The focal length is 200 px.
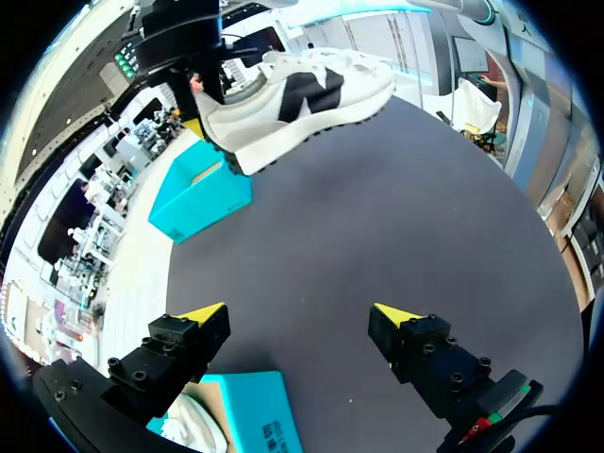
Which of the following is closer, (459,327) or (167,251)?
(459,327)

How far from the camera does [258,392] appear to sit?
201 millimetres

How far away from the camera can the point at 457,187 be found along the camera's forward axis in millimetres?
324

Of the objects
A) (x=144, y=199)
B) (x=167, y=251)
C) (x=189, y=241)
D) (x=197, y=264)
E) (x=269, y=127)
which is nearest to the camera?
(x=269, y=127)

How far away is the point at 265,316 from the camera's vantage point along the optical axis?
33.7cm

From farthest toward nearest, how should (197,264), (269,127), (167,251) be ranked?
1. (167,251)
2. (197,264)
3. (269,127)

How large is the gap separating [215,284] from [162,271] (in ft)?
6.555

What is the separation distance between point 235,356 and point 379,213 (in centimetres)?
39.0

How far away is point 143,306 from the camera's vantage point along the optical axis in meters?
1.688

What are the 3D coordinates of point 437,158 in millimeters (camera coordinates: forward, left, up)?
(382, -336, 179)

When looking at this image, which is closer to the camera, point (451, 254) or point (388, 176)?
point (451, 254)

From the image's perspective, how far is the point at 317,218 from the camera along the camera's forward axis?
1.361ft

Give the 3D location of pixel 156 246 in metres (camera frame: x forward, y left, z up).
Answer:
(2.196, 1.956, -0.214)

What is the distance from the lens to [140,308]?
169.6 centimetres

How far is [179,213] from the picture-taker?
476 millimetres

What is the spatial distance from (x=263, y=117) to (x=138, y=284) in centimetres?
288.4

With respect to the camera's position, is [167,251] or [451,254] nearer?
[451,254]

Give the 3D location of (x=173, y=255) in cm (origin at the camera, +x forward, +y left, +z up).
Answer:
(54.6, 40.8, -7.8)

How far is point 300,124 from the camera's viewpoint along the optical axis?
209 millimetres

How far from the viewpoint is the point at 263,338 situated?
31.4 centimetres

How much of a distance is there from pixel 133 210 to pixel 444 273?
557.5 centimetres

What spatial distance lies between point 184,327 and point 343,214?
0.364 metres

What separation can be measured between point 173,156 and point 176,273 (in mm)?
5283
